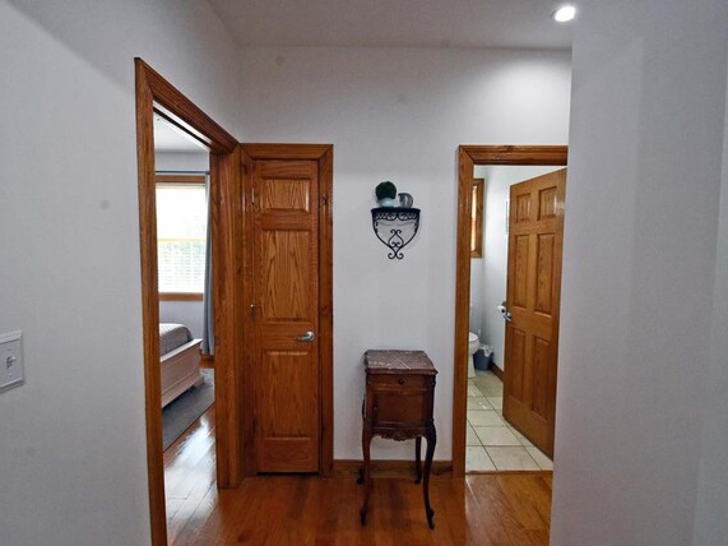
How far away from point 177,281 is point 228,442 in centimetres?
320

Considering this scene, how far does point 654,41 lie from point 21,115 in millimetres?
1522

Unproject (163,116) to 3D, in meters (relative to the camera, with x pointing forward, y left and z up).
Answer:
(1.57, 0.91, 0.72)

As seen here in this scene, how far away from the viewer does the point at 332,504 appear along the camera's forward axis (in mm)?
2066

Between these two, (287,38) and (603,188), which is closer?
(603,188)

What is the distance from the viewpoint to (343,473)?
2.32 meters

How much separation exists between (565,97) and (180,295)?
4858 millimetres

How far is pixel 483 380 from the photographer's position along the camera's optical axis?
3973 mm

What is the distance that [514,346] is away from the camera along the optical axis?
2850 millimetres

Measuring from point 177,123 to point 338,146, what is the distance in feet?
3.14

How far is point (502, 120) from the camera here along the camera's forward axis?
2.21m

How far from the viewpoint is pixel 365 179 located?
2.26 metres

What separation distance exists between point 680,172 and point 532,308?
6.80ft

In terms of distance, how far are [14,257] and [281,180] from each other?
62.6 inches

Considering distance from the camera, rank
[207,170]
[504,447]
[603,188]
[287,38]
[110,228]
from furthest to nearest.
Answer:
1. [207,170]
2. [504,447]
3. [287,38]
4. [110,228]
5. [603,188]

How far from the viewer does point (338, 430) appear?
7.65ft

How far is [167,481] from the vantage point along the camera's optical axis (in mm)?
2289

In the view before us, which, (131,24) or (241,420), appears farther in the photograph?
(241,420)

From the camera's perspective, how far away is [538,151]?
219 centimetres

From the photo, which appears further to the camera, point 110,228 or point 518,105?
point 518,105

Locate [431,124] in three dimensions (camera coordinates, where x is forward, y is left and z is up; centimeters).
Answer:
(222, -46, 100)

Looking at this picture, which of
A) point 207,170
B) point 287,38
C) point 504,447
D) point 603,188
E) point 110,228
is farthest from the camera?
point 207,170

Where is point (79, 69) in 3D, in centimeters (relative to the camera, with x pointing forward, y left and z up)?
(100, 81, 59)
